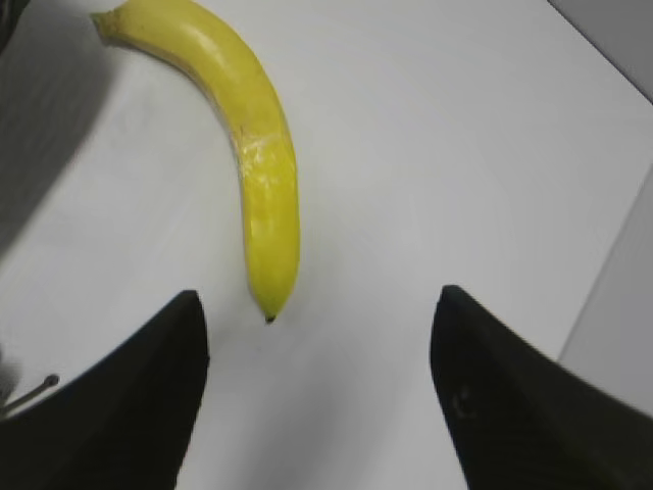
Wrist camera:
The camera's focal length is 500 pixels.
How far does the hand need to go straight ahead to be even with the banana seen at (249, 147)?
168 millimeters
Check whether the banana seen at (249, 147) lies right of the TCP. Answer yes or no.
no
